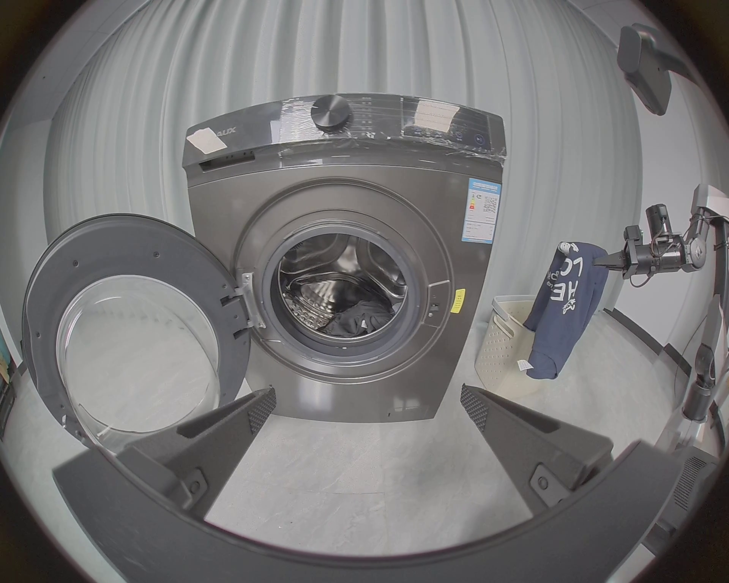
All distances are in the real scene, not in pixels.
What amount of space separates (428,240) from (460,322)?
196 mm

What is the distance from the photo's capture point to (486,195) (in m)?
0.285

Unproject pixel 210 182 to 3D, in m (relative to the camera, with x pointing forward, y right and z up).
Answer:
(0.271, -0.279, 0.196)

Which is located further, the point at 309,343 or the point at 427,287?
the point at 309,343

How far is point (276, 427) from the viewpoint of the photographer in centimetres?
54.8

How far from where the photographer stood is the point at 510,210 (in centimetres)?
81.3

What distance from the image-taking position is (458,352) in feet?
1.432

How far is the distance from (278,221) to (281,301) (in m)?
0.205

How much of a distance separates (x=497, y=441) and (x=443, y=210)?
12.58 inches

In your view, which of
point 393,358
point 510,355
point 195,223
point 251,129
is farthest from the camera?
point 510,355

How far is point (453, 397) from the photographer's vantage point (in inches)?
26.27

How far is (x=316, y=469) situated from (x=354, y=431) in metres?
0.173

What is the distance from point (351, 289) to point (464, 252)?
1.543 feet

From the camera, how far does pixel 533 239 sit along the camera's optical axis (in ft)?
2.857

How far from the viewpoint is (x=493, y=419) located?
6.6 centimetres

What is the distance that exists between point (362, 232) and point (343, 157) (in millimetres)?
125

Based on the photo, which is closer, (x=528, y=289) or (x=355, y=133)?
(x=355, y=133)

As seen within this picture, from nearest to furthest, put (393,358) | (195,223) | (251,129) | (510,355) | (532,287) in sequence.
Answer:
(251,129)
(195,223)
(393,358)
(510,355)
(532,287)

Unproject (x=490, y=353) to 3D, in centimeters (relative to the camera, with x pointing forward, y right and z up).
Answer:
(67.2, 49.4, -24.5)

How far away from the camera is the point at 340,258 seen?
2.094ft

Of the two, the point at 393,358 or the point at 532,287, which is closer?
the point at 393,358

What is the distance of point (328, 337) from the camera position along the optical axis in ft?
1.686

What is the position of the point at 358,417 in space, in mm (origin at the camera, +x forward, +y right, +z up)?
(556, -18, -401)
